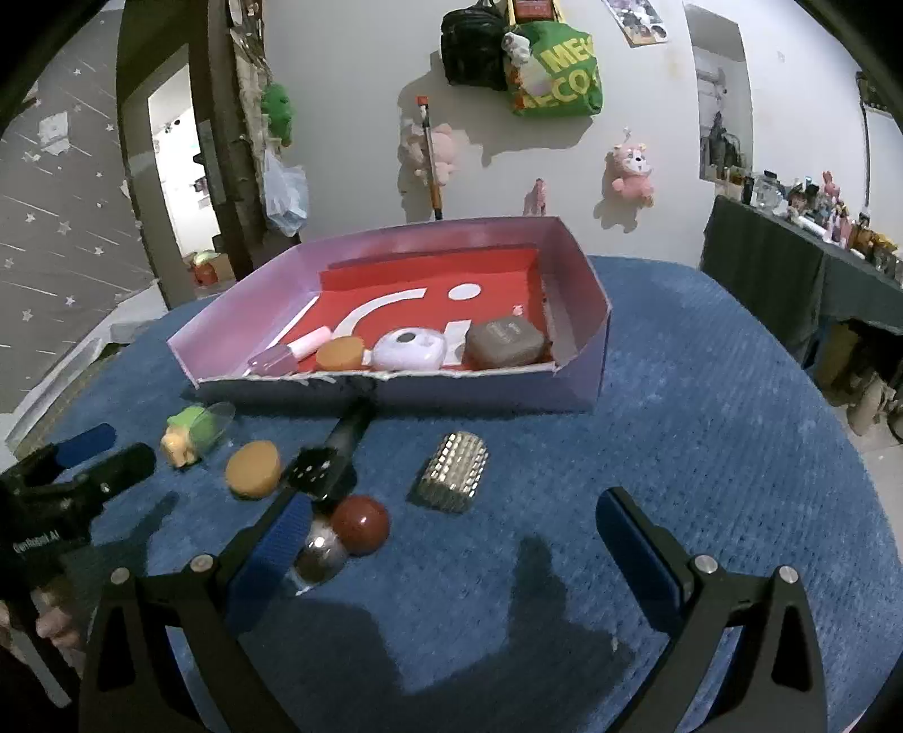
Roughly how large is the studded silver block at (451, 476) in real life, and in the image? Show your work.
Actual size ~ 3.8 cm
Edges: (436, 507), (473, 434)
Size in pixels = sqrt((473 - 436)**2 + (507 - 434)**2) = 82 px
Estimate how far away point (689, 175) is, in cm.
94.0
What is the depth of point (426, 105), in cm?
89.8
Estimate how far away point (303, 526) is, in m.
0.100
